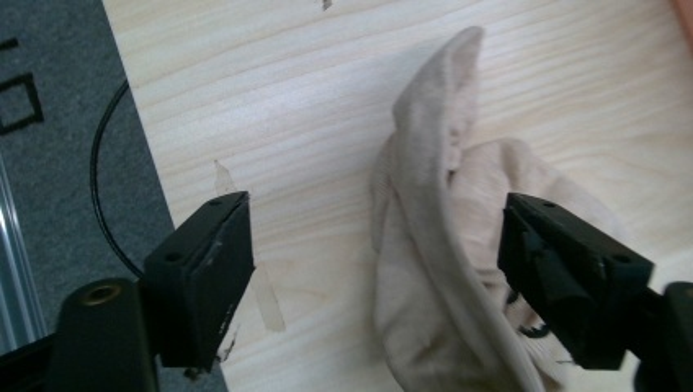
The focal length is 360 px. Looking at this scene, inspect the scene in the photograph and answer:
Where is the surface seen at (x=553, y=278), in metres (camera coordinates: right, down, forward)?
(0.045, 0.018, 0.076)

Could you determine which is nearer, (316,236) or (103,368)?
(103,368)

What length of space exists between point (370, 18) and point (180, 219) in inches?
5.57

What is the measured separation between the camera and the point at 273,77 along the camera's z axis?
0.182 metres

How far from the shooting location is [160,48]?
0.600ft

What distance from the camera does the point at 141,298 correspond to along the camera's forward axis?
0.064m

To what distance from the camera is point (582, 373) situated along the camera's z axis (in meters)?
0.173

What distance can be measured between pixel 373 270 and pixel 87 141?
919mm

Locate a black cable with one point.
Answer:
(97, 203)

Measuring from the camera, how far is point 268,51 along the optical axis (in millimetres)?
183

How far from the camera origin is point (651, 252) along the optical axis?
17.7 cm

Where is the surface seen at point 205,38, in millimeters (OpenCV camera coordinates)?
(-73, -82, 183)

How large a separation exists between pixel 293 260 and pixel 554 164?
14.1cm

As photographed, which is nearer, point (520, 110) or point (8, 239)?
point (520, 110)

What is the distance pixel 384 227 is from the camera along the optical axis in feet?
0.553

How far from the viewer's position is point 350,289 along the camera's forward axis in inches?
6.90

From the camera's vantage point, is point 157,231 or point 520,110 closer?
point 520,110

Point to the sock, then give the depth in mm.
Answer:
(442, 245), 133 mm

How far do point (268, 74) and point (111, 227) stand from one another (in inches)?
32.37
